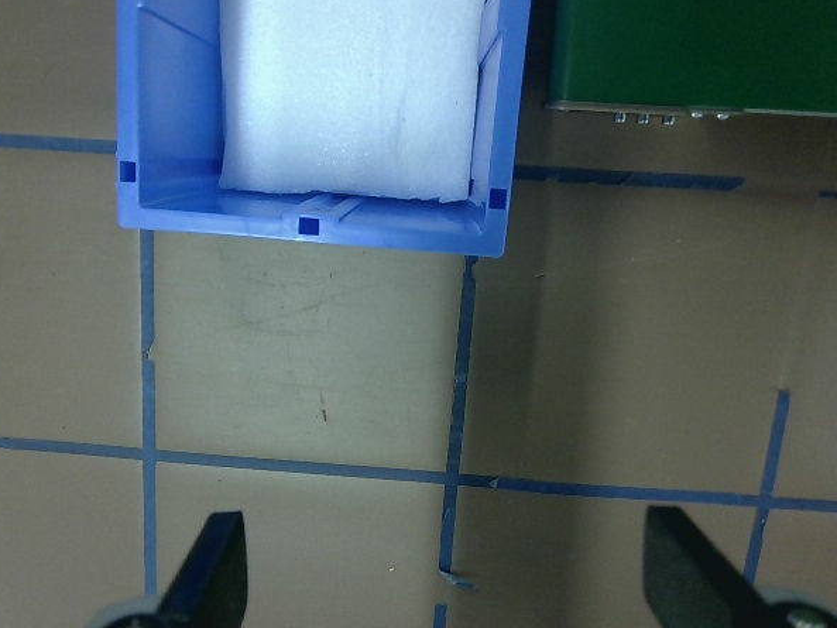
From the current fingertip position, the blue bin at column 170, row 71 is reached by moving 13.4 centimetres left, 15.5 centimetres up and 21.7 centimetres forward.
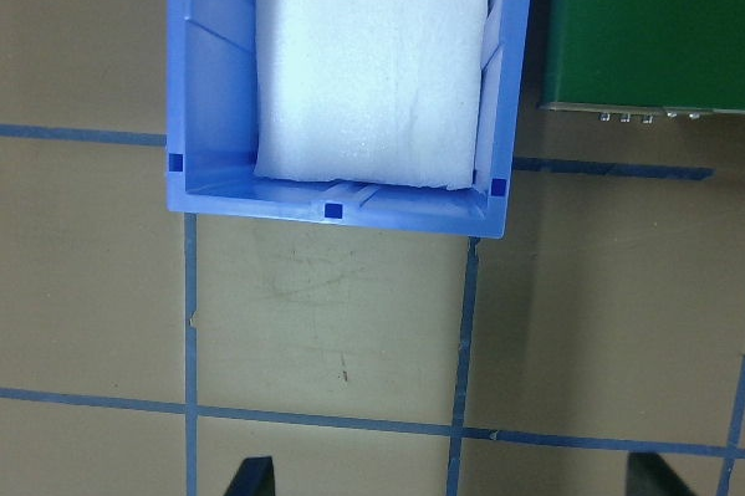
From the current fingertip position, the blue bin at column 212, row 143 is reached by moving 13.6 centimetres left, 11.0 centimetres up and 22.5 centimetres forward.
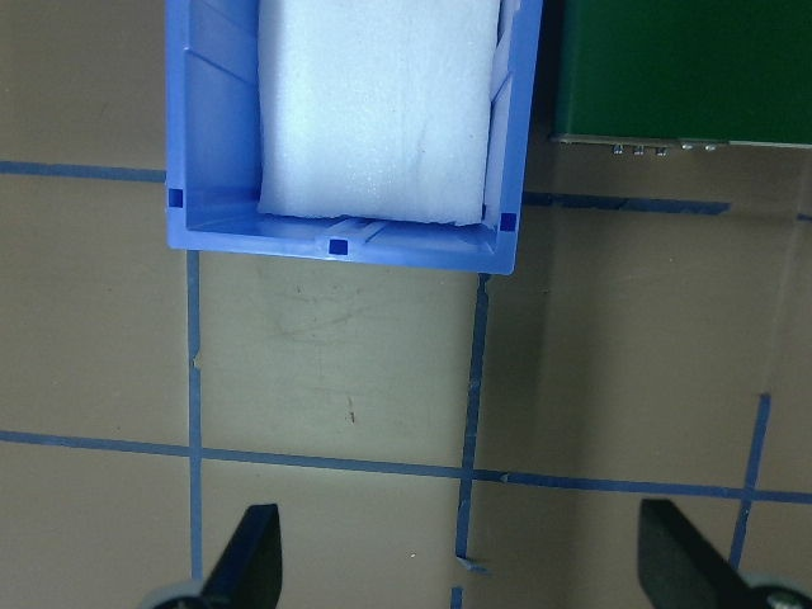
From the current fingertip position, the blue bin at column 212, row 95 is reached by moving 13.4 centimetres left, 16.2 centimetres up and 21.5 centimetres forward.
